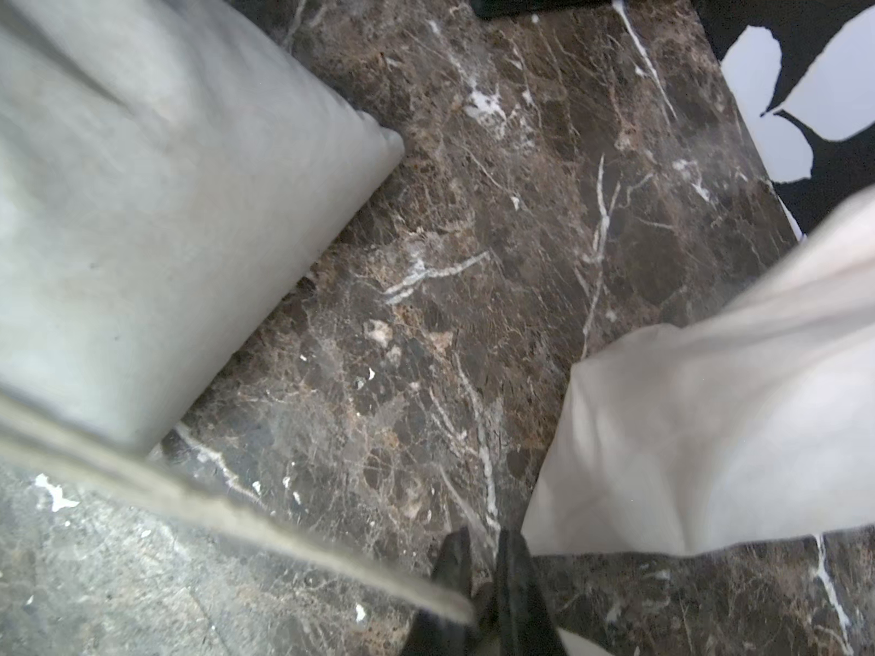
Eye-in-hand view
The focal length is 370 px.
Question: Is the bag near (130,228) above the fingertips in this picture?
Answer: yes

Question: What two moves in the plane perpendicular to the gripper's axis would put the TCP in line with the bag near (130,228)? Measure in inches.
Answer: 3.8 inches to the left and 2.7 inches up

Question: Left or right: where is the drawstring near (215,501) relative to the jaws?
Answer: left

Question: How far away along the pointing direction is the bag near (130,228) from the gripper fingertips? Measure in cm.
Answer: 3.9 centimeters

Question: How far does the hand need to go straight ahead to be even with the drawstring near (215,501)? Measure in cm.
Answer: 6.0 centimeters

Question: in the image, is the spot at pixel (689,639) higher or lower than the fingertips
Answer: lower

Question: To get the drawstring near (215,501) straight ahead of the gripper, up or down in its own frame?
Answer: down

